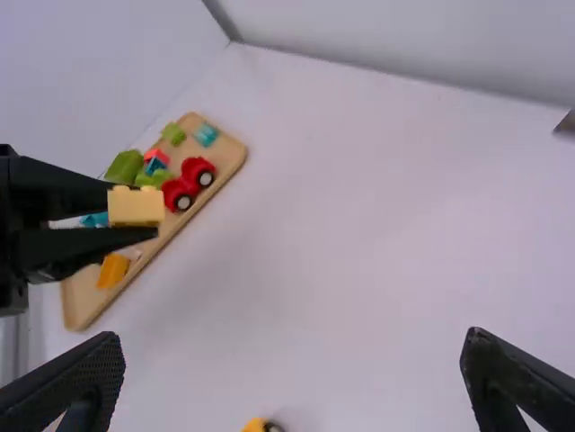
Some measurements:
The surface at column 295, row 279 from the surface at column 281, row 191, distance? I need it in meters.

0.131 meters

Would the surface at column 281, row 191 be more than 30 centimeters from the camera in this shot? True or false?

true

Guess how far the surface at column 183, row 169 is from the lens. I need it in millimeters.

543 millimeters

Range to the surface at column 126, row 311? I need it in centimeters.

47.9 centimeters

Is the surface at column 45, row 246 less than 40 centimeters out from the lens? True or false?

true

